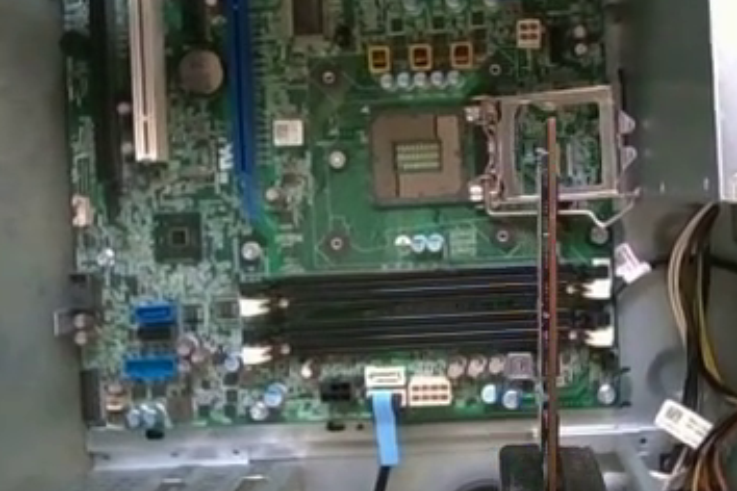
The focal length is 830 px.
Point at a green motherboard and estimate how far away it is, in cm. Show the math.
Location: (307, 177)
Endpoints: (72, 163), (621, 150)
Apparent size = sqrt((621 - 72)^2 + (163 - 150)^2) = 549 px
Actual size ≈ 24.6 cm
Depth = focal length * actual size / apparent size = 830 * 24.6 / 549 = 37.2 cm
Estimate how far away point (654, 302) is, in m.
0.381
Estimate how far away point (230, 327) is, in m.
0.373
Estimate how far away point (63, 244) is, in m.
0.367
